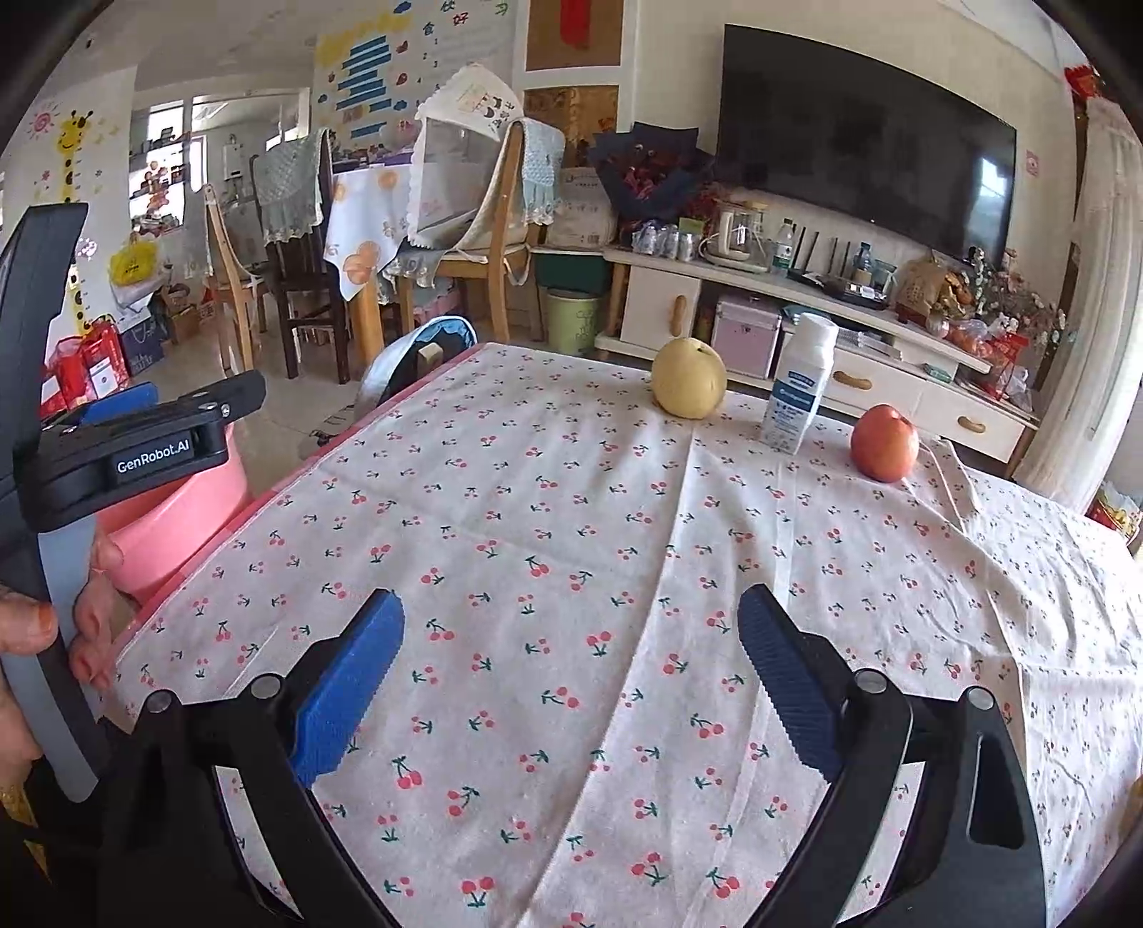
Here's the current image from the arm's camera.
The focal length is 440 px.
[request] If the centre marker had to be moved to sit on the pink bucket at (x=216, y=497), should the marker go left or right?
[reply] left
[request] In the picture, if the red apple slid a little to the left, would the sideways gap between the red apple and the yellow pear widen?
[reply] no
[request] After a left-right flip of the image, is the yellow pear to the left or right of the red apple?
[reply] right
